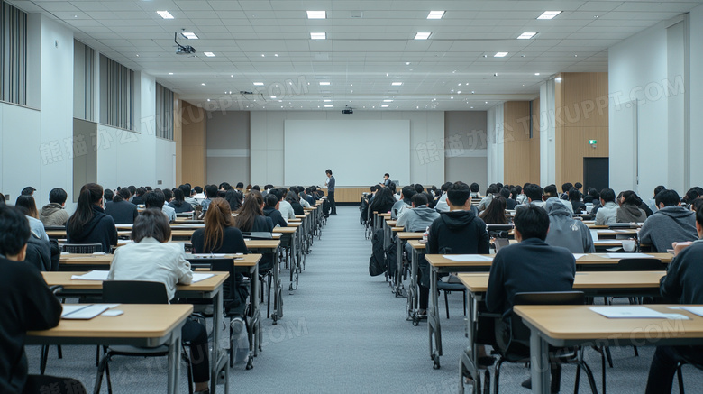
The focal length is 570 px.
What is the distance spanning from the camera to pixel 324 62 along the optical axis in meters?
14.4

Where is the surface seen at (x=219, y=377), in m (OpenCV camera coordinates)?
(-0.76, 1.04, 3.28)

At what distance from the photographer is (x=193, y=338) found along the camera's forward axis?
3064mm

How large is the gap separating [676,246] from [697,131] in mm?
7976

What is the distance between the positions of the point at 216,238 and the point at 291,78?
13.1 m

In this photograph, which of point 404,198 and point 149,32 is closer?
point 404,198

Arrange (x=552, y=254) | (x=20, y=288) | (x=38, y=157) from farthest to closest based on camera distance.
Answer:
(x=38, y=157)
(x=552, y=254)
(x=20, y=288)

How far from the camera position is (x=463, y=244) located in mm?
4555

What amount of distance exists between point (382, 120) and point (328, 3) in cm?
1489

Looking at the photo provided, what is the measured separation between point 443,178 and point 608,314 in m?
22.9

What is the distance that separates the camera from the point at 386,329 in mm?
4996

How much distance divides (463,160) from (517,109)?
4223 millimetres

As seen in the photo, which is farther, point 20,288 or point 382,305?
point 382,305

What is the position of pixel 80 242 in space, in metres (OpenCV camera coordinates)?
(-2.35, 0.39, 4.93)

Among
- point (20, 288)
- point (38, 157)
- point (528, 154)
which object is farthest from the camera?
point (528, 154)

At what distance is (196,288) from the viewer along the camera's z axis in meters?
2.99

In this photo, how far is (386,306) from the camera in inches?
234

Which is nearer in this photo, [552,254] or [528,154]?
[552,254]

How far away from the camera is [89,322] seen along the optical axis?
2.24 meters

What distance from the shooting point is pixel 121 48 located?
13.1 meters

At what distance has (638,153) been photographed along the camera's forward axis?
475 inches

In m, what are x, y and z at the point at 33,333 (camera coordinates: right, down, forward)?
(-1.18, 0.50, 2.10)

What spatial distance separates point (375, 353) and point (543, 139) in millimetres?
14825
